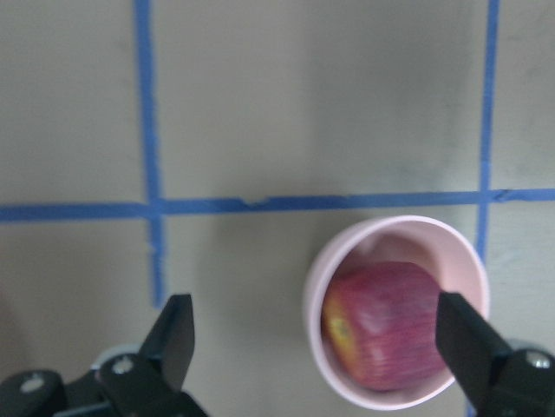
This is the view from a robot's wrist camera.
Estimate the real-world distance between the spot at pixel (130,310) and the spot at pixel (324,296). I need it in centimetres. 12.0 centimetres.
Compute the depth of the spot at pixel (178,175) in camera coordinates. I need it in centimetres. 24.6 centimetres.
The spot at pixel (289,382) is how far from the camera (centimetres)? 28.8 centimetres.
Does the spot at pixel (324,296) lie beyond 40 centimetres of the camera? No.
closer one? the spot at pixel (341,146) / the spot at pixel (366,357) The spot at pixel (366,357).
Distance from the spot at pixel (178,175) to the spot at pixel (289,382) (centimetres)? 16.5 centimetres.
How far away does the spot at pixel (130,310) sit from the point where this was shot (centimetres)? 25.0 centimetres.
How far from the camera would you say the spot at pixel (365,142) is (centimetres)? 27.8 centimetres.
